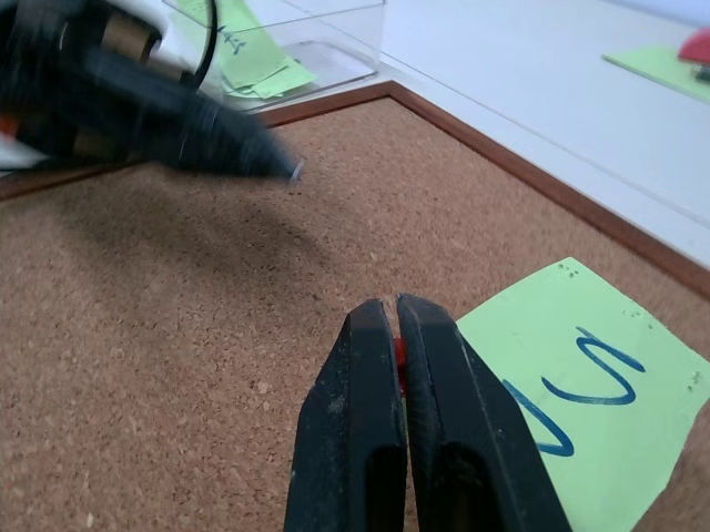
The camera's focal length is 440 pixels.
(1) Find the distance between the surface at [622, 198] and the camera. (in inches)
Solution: 10.3 in
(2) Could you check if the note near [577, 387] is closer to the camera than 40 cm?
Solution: Yes
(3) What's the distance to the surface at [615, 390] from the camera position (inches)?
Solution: 6.1 in
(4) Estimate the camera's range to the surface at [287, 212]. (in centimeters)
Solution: 21.6 cm
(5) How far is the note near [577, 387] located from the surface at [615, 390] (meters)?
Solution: 0.014 m
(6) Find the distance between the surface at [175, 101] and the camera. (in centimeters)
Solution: 13.2 cm
